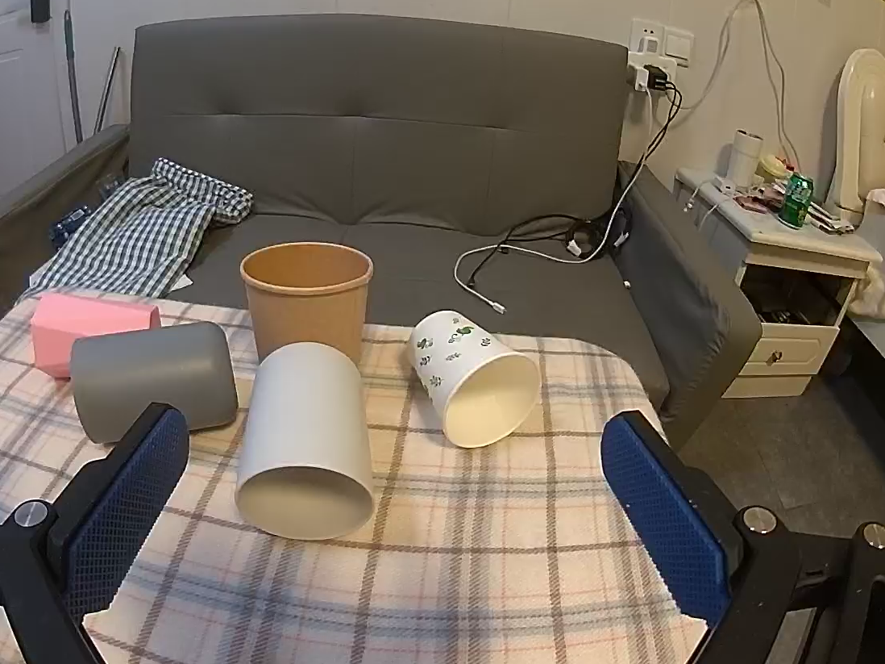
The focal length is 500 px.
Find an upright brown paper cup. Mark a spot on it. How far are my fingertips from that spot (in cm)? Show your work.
Where the fingertips would meet: pixel (401, 403), depth ≈ 12.9 cm
Upright brown paper cup: pixel (306, 295), depth ≈ 29.6 cm
Ahead = object depth - fingertip depth = 29.6 - 12.9 = 16.7 cm
Right of the fingertips ≈ -5.5 cm
Down from the fingertips ≈ -1.9 cm
Total distance = √(ahead² + right² + down²) = √(16.7² + (-5.5)² + (-1.9)²) = 17.7 cm
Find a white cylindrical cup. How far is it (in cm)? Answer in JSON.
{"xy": [306, 443], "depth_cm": 22.4}
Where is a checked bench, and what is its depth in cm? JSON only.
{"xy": [397, 612], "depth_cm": 20.6}
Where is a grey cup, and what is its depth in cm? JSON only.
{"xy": [153, 380], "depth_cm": 26.6}
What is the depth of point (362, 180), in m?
1.061
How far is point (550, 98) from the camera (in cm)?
97.4
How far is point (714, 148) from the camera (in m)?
1.090
